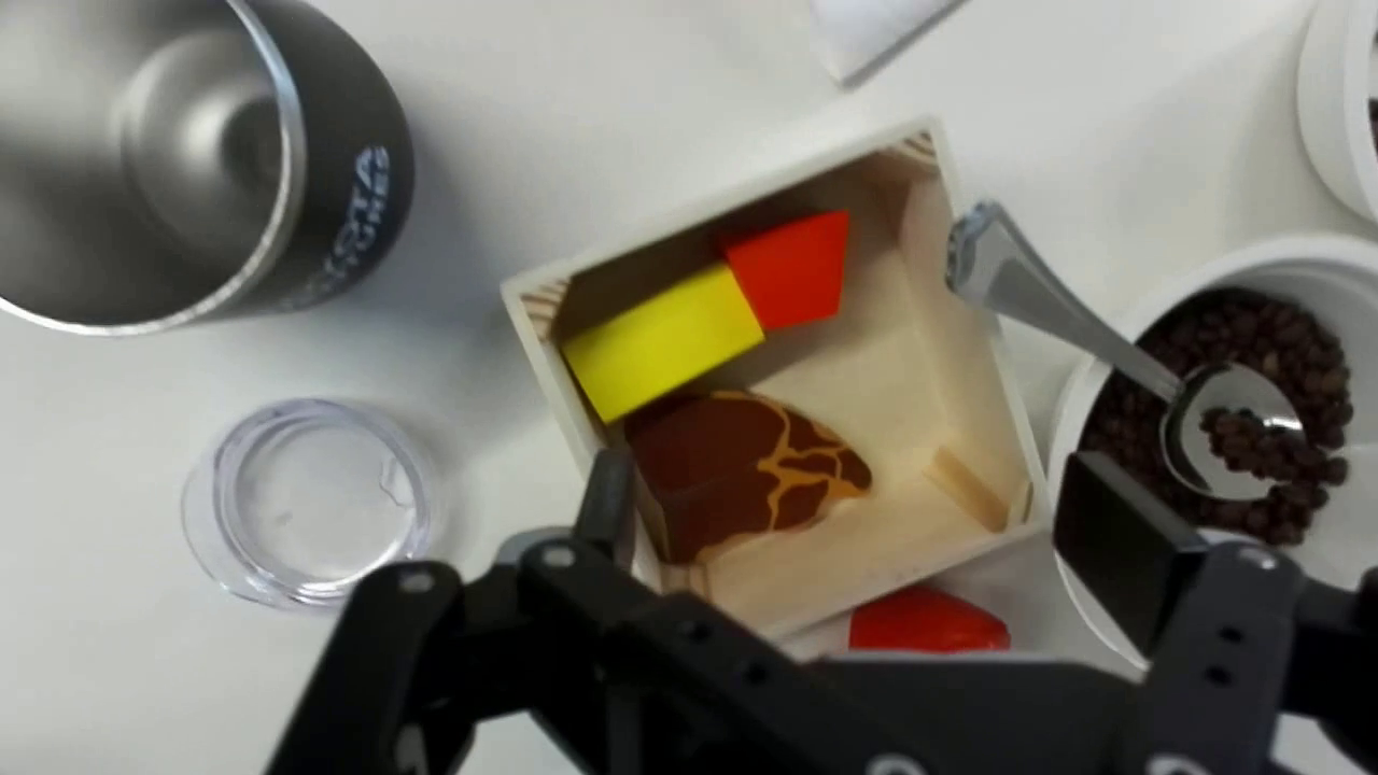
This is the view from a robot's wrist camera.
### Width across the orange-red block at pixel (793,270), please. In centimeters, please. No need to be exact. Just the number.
3

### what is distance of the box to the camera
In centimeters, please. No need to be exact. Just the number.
29

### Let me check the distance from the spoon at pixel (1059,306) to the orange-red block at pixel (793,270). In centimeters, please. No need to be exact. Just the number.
8

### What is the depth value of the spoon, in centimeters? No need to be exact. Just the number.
22

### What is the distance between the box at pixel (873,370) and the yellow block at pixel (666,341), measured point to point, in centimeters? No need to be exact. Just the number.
9

